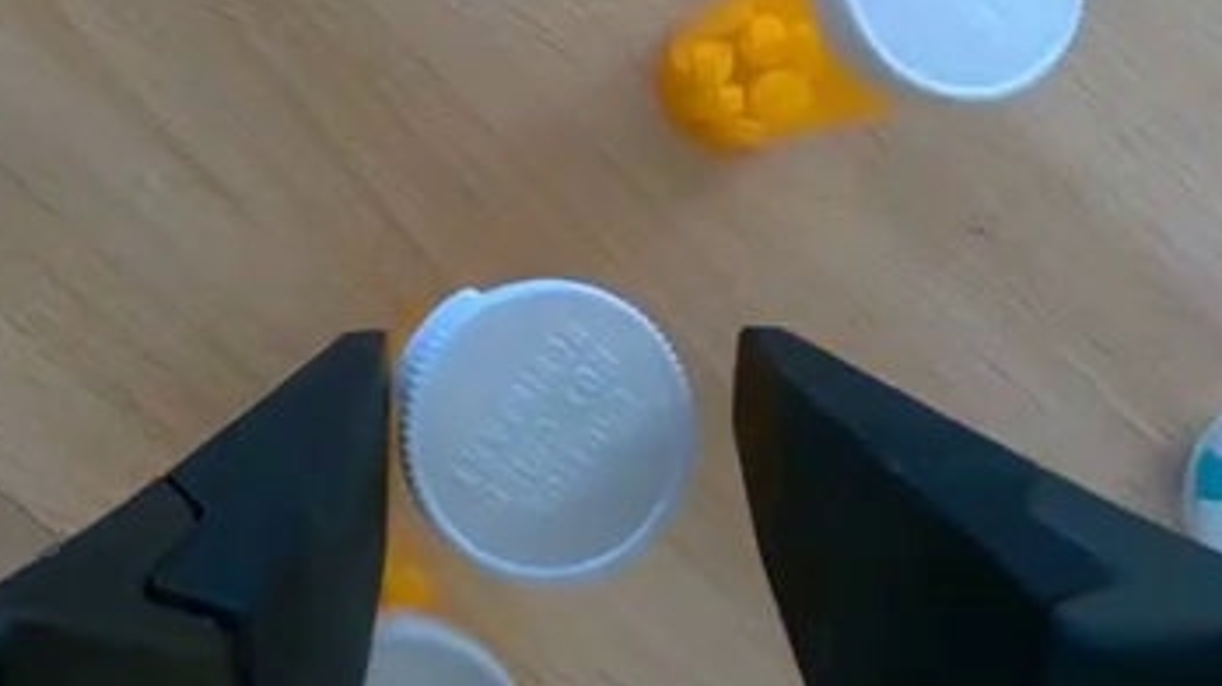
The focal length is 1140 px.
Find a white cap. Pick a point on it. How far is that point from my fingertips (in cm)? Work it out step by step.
Where the fingertips would meet: pixel (585, 372), depth ≈ 10.9 cm
White cap: pixel (540, 376), depth ≈ 9.7 cm
Forward = object depth - fingertip depth = 9.7 - 10.9 = -1.2 cm
Right of the fingertips ≈ -0.5 cm
Down from the fingertips ≈ -0.2 cm
Straight-line distance = √(forward² + right² + down²) = √((-1.2)² + (-0.5)² + (-0.2)²) = 1.3 cm
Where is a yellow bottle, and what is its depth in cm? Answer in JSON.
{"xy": [915, 5], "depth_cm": 10.8}
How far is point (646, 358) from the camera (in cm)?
9.8
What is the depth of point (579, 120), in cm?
16.8
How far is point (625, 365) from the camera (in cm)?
9.8
